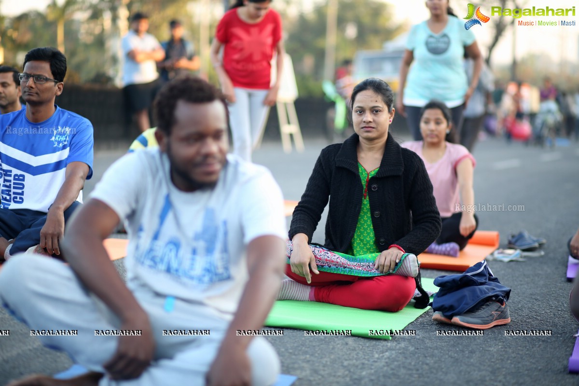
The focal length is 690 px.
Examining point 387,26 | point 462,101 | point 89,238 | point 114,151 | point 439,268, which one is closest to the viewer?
point 89,238

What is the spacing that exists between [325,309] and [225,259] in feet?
5.47

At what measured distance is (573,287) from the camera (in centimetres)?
316

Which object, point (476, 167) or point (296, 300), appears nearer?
point (296, 300)

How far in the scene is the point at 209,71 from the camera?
44.3 meters

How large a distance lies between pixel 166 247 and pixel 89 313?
13.7 inches

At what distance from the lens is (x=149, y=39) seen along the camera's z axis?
11328 mm

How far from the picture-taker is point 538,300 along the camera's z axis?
439cm

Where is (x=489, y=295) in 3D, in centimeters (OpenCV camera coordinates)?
(108, 55, 373)

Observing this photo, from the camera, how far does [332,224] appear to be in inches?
167

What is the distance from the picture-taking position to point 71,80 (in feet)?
46.1

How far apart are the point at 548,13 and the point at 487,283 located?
5527mm

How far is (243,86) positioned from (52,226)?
3395mm

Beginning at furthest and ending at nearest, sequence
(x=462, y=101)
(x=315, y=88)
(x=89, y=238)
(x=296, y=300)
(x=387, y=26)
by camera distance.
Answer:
(x=387, y=26), (x=315, y=88), (x=462, y=101), (x=296, y=300), (x=89, y=238)

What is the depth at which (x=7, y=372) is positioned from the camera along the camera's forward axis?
2.87m

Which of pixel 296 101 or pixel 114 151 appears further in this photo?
pixel 296 101

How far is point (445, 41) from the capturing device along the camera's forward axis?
21.9ft

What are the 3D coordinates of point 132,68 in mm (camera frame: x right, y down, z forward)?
(-2637, -2094, 11539)

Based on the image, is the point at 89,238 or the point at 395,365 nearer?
the point at 89,238

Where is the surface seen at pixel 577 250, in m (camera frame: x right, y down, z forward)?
(1.43, 0.29, 3.41)

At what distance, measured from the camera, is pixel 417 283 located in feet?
13.3

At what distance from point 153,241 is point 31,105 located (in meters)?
2.43

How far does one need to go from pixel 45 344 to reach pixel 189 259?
61 cm
